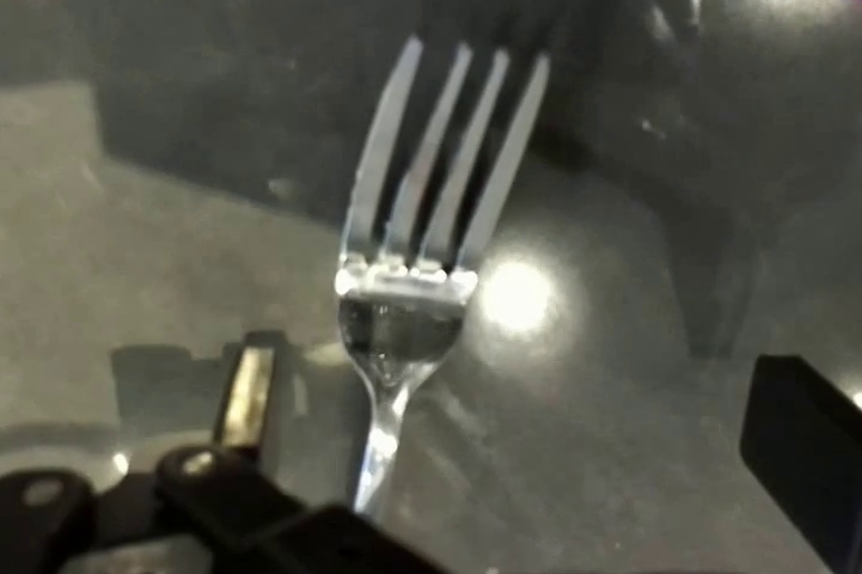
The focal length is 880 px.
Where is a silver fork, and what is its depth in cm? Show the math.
Location: (405, 280)
Edge pixels: (342, 244), (474, 290)
Size in pixels = √((474 − 342)² + (290 − 244)²) = 140 px
Physical size ≈ 2.6 cm
Distance = focal length × physical size / size in pixels = 880 × 2.6 / 140 = 16.3 cm
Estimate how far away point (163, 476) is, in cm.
11.2
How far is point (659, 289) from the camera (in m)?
0.17
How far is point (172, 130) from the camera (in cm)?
14.7
